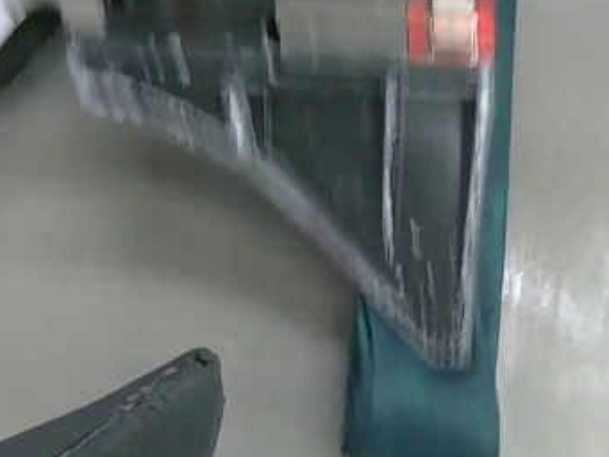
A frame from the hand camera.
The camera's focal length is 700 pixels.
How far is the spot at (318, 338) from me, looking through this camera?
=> 22.3 centimeters.
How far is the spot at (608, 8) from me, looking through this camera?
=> 25.8 centimeters.
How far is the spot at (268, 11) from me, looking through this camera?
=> 16.4 centimeters.
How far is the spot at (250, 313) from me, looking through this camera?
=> 22.8 centimeters.
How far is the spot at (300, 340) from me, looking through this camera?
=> 22.3 centimeters.
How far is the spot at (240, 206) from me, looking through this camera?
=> 24.1 centimeters.
